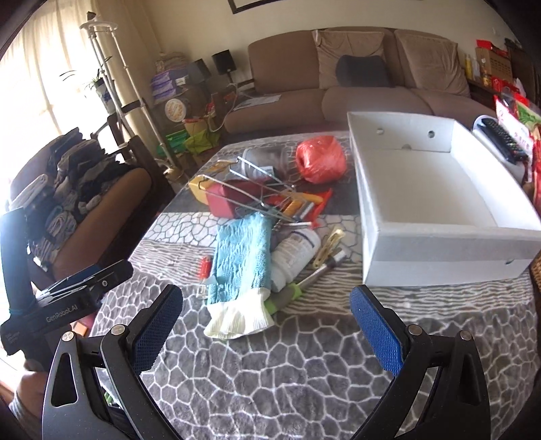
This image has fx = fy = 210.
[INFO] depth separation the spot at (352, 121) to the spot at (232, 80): 113 cm
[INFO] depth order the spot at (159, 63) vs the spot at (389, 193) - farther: the spot at (159, 63)
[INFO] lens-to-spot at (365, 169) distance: 23 cm
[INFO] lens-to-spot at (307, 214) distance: 29 cm
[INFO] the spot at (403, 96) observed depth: 80 cm
